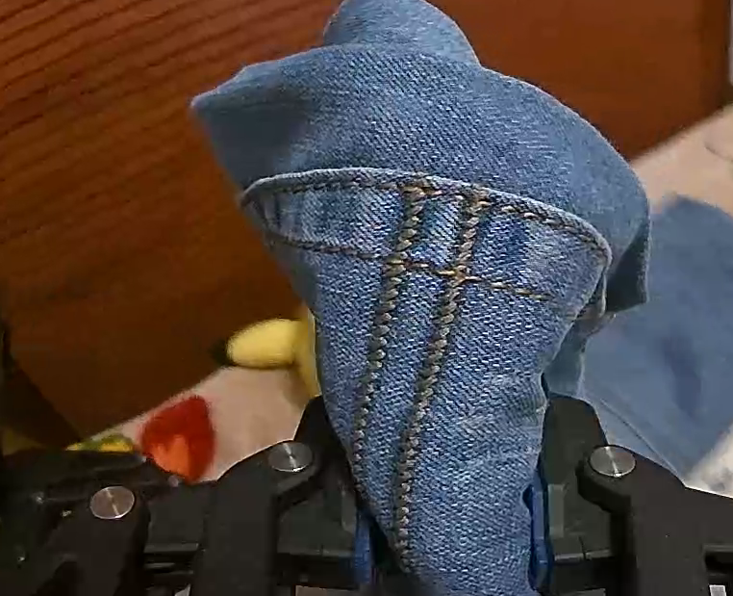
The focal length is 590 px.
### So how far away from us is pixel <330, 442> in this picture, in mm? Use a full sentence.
The range from the camera to pixel <330, 442> is 86mm.

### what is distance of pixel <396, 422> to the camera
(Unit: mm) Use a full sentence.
Relative to the camera, pixel <396, 422> sits at a depth of 77mm.

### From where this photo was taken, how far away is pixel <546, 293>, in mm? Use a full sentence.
From the viewpoint of this photo, pixel <546, 293> is 75mm away.

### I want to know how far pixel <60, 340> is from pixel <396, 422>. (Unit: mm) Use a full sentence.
The actual distance between pixel <60, 340> and pixel <396, 422> is close to 822mm.

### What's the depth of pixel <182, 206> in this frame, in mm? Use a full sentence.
Pixel <182, 206> has a depth from the camera of 748mm.

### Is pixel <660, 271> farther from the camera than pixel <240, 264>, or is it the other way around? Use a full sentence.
Depth comparison of pixel <660, 271> and pixel <240, 264>: the farther is pixel <240, 264>.

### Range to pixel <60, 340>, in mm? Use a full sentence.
The distance from the camera to pixel <60, 340> is 769mm.

